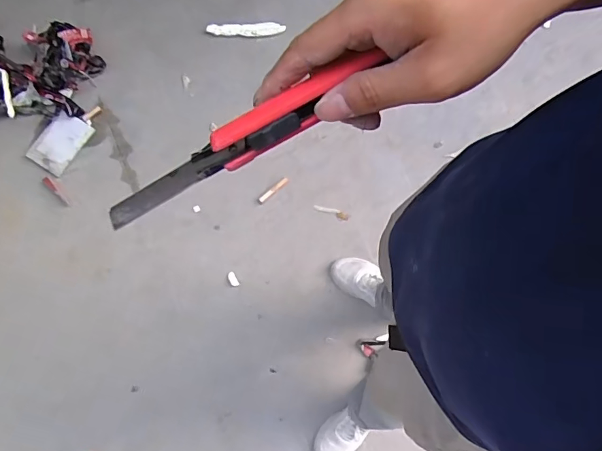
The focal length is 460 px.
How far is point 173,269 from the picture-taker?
135.5 centimetres

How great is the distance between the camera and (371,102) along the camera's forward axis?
251 millimetres

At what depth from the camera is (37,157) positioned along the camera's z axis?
1.446 meters

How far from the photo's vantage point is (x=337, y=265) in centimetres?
135.8

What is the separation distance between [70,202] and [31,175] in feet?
0.515

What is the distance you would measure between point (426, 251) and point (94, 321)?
1.205m

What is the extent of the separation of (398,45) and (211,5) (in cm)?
167.4

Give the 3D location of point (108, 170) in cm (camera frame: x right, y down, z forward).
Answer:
(-60.4, -17.2, 144.8)

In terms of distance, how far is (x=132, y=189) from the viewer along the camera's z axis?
4.765 ft

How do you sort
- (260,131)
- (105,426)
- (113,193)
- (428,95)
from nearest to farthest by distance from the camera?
(428,95) → (260,131) → (105,426) → (113,193)

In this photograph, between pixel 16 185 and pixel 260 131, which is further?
pixel 16 185

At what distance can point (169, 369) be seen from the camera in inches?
51.30

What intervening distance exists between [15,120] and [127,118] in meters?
0.337

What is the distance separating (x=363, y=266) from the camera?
4.410 feet

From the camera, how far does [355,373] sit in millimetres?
1324

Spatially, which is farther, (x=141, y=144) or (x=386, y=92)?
(x=141, y=144)

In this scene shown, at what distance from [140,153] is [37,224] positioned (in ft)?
1.238

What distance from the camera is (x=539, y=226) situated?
24.3 cm

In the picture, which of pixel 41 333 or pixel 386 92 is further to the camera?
pixel 41 333

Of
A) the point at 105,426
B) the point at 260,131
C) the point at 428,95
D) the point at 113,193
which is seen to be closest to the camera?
the point at 428,95

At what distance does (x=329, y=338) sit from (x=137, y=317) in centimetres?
55.5

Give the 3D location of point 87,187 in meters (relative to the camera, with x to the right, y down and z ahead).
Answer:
(-0.661, -0.119, 1.429)

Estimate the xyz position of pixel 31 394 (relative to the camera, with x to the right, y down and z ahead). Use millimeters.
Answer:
(-769, 485, 1318)
